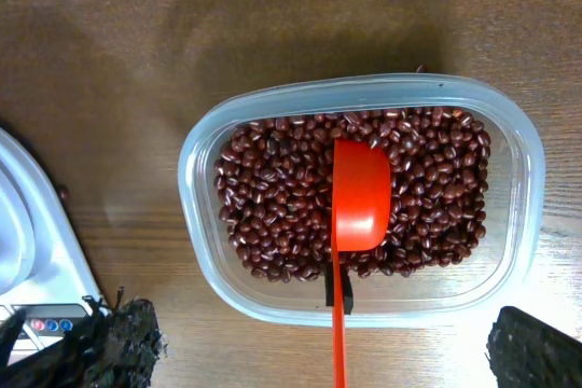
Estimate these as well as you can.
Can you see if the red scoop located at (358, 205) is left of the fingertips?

nope

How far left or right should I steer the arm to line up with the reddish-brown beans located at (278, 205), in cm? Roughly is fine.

left by 3

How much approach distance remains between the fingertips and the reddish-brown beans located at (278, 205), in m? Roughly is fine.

0.09

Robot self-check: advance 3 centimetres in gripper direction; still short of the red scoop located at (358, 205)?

yep

